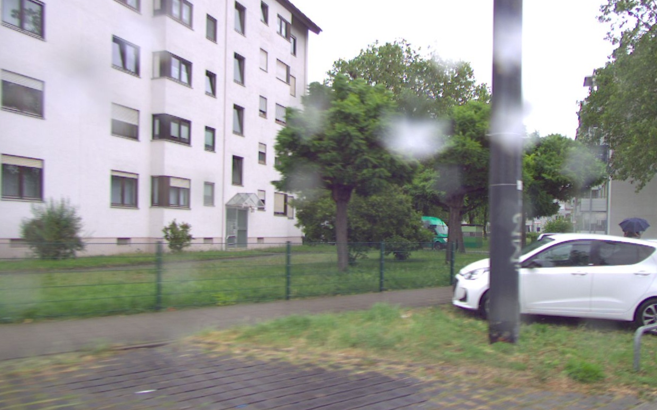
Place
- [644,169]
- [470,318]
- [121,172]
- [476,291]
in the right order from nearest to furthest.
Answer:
[470,318] → [476,291] → [121,172] → [644,169]

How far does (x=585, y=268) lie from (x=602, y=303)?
59 centimetres

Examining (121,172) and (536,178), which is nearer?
(536,178)

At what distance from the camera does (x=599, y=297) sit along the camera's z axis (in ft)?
26.5

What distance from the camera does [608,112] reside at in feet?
105

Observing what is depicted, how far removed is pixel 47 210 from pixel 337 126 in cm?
1129

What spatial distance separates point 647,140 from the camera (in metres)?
29.2

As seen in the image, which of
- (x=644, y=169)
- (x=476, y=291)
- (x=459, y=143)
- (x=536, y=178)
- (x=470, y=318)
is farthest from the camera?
(x=644, y=169)

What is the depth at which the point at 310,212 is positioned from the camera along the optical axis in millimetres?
16932

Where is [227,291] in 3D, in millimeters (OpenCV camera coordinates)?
(-1924, 1594, 10002)

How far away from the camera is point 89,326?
23.1 ft

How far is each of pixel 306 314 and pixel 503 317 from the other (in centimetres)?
300

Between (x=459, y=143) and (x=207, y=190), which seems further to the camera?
(x=207, y=190)

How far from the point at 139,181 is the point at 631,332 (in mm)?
21144

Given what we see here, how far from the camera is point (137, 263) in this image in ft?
60.9

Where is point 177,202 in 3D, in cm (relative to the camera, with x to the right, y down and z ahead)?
(-710, -11, 2519)

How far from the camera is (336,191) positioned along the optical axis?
13575 millimetres

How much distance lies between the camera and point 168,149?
24.5m

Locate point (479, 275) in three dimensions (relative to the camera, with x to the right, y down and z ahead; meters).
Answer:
(2.50, 1.12, 8.53)

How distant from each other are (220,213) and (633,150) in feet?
78.7

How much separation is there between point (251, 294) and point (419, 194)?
19941 mm

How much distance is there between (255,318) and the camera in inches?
270
